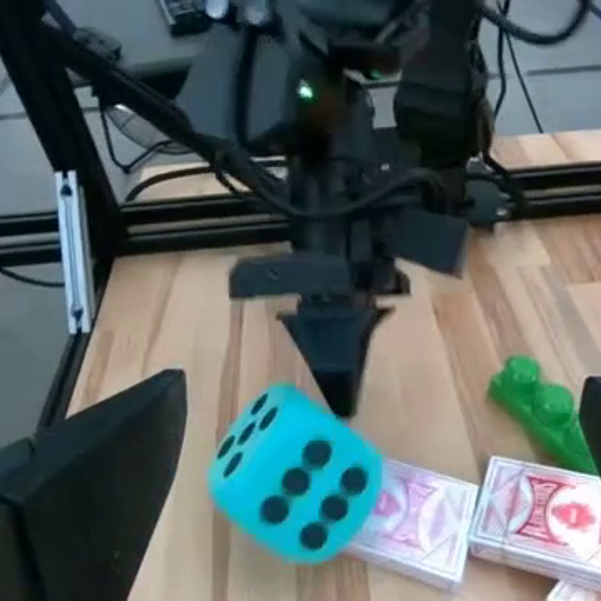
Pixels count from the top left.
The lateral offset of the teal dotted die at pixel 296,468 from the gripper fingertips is 3 cm left.
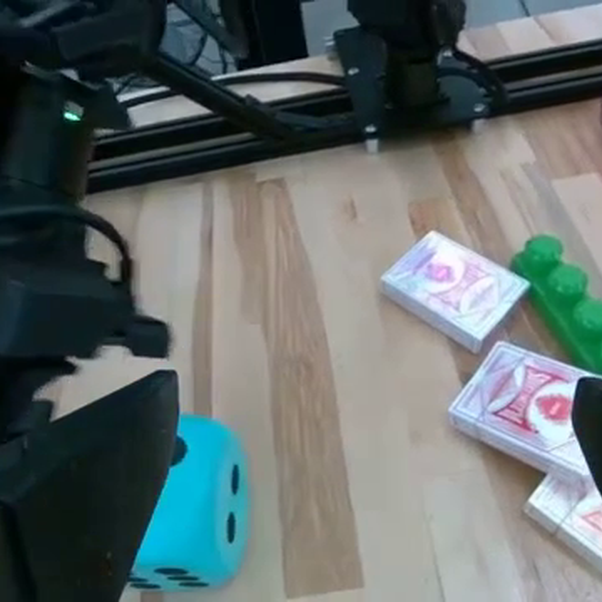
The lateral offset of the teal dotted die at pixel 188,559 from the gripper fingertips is 8 cm left.
